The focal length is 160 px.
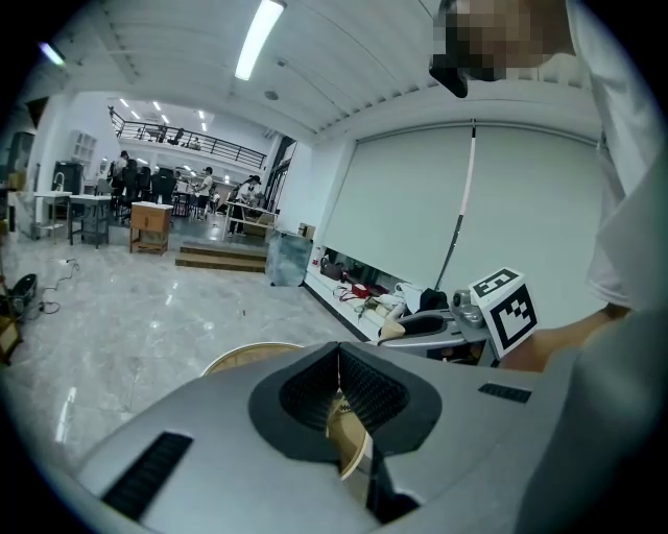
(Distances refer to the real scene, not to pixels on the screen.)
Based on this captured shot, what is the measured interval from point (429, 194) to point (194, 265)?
3094mm

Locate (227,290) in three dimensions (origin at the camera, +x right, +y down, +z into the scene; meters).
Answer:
(-1.295, 0.296, 1.660)

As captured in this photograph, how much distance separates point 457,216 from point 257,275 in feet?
8.772

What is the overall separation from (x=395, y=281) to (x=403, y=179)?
1.224m

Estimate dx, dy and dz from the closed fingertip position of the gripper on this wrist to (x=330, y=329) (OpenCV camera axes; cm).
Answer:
(-6.5, 63.7, 153.6)

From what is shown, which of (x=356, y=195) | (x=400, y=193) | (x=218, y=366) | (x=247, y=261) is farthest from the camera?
(x=247, y=261)

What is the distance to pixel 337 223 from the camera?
2.294 metres

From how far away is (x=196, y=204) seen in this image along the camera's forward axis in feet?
11.618

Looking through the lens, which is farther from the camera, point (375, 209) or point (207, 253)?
point (207, 253)

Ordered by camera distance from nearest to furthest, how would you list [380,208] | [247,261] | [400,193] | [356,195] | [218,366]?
1. [218,366]
2. [400,193]
3. [380,208]
4. [356,195]
5. [247,261]

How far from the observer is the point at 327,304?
204.6 centimetres

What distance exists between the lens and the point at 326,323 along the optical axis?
1727 mm

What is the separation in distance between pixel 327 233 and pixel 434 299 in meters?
1.797

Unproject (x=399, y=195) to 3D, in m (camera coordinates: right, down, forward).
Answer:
(0.720, -0.797, 1.633)

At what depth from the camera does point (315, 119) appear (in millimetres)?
2206

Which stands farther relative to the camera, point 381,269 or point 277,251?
point 277,251

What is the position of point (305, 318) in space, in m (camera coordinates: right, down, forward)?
(-0.337, 0.590, 1.690)

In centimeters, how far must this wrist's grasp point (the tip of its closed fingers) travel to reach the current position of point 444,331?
13.6

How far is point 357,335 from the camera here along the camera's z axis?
161.3 centimetres

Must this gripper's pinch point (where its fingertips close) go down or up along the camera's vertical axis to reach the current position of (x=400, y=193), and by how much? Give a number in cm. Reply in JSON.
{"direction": "up", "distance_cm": 87.4}

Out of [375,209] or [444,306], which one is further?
[375,209]

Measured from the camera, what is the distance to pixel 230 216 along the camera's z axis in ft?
9.155

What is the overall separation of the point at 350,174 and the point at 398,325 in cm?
251.3

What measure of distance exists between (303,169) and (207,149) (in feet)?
17.155

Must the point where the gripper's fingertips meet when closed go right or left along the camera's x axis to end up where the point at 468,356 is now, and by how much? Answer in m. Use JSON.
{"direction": "right", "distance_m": 0.147}

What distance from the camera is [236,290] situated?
172.9 centimetres

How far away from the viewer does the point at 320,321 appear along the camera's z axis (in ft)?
5.682
